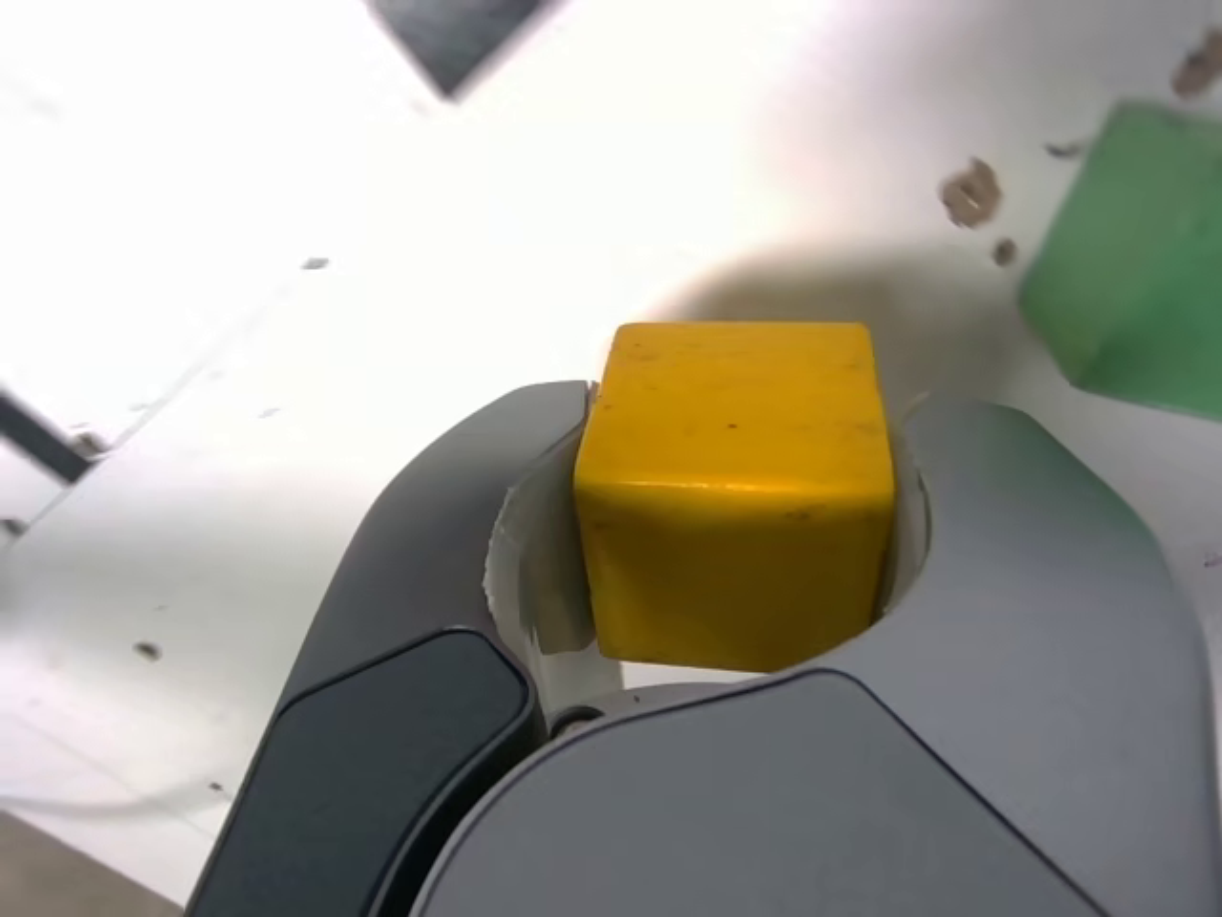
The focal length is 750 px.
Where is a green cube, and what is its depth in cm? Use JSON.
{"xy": [1137, 260], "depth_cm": 11.9}
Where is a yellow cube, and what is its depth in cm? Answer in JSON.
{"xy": [736, 486], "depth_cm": 9.2}
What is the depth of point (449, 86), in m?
0.15
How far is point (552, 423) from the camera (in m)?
0.11
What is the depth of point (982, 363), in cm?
16.8
